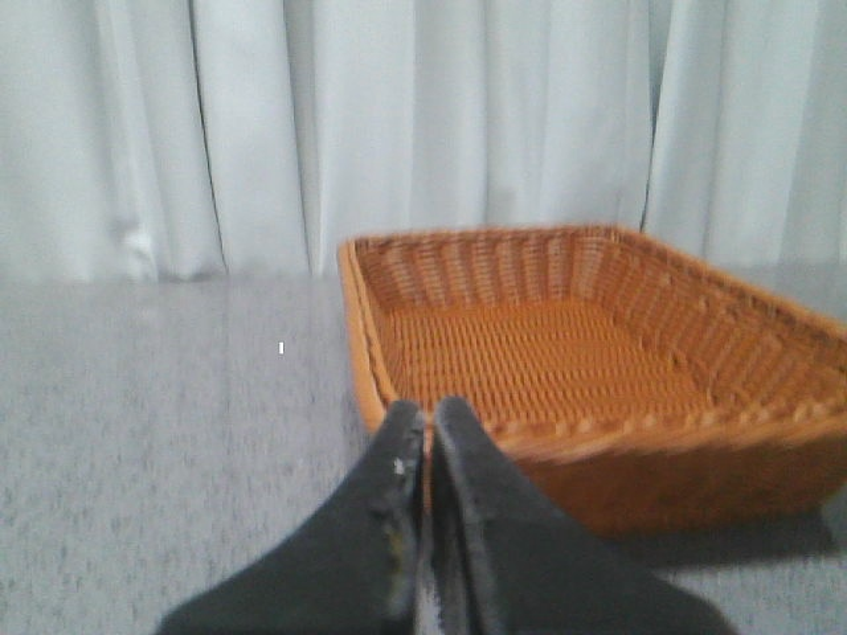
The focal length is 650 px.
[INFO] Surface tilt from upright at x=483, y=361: 90°
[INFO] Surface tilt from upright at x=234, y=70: 1°
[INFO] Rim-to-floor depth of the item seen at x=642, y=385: 6 cm
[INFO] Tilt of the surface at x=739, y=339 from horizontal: 65°
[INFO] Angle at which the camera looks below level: 19°
